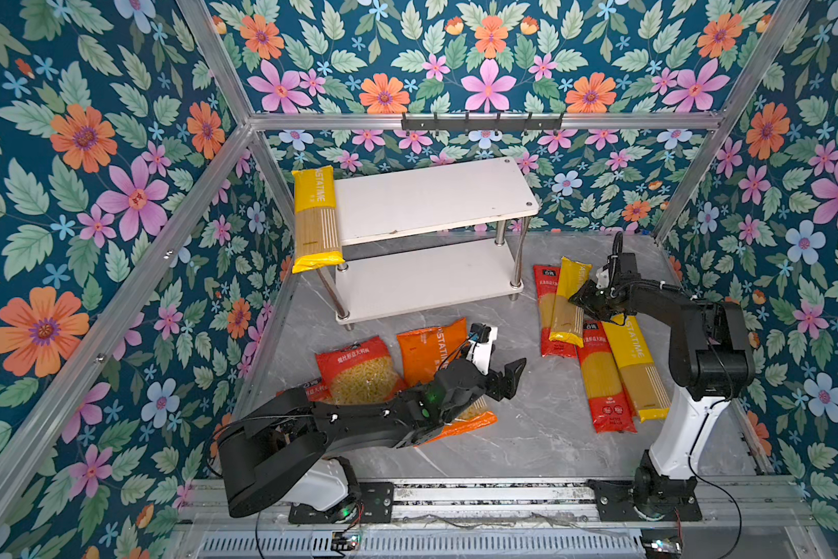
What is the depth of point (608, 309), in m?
0.896
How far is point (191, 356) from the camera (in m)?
0.798
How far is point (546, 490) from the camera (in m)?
0.775
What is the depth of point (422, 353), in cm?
93.1
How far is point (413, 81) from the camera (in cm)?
88.5
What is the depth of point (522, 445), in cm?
83.1
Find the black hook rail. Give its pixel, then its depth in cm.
(436, 124), 93.3 cm
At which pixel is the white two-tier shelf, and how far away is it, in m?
(454, 233), 1.267 m
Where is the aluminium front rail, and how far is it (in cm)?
(535, 501), 76.7 cm
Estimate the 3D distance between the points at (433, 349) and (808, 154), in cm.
87.8
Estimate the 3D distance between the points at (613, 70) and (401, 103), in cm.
50.5
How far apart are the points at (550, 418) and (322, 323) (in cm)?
63.9
